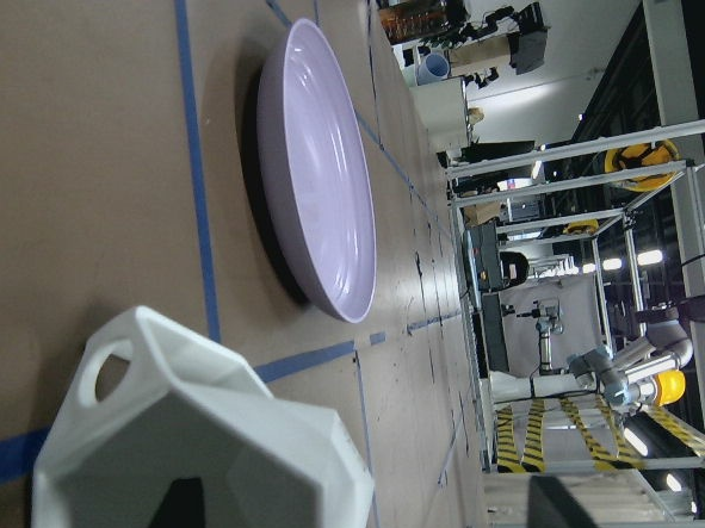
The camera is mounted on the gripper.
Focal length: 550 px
For the fingertips to be even with the plate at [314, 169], the arm must advance 25 cm.
With respect to the fingers, the plate is located on the left.
To be aimed dead at the plate, I should move in my camera view up.
